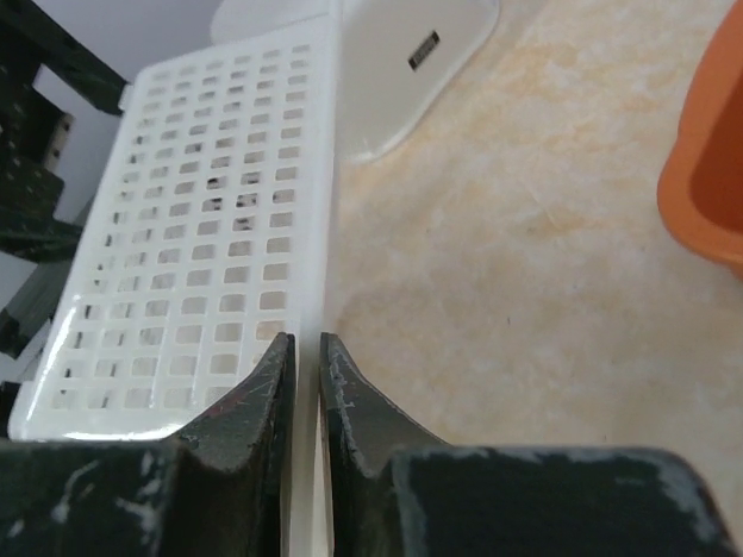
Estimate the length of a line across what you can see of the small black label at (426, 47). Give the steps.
Real span ≈ 4.3 cm
Endpoints: (411, 65), (437, 35)
Span in the image = √((437 - 411)² + (65 - 35)²) = 40 px
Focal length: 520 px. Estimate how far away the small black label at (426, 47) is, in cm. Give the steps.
Distance from the camera = focal length · real span / span in the image = 520 · 4.3 / 40 = 55.9 cm
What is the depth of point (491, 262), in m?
0.454
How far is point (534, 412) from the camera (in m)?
0.378
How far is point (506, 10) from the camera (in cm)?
59.0
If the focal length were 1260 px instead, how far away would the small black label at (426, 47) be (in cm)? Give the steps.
Distance from the camera = focal length · real span / span in the image = 1260 · 4.3 / 40 = 135.4 cm
